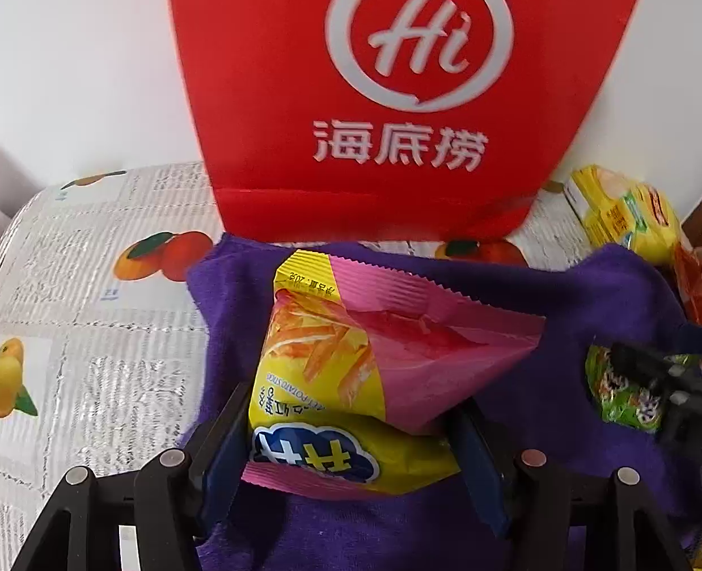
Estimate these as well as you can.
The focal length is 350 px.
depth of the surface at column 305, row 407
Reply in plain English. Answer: In this image, the depth of the surface at column 305, row 407 is roughly 8.1cm.
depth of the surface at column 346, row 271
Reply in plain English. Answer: In this image, the depth of the surface at column 346, row 271 is roughly 9.0cm.
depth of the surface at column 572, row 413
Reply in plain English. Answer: In this image, the depth of the surface at column 572, row 413 is roughly 18.0cm.
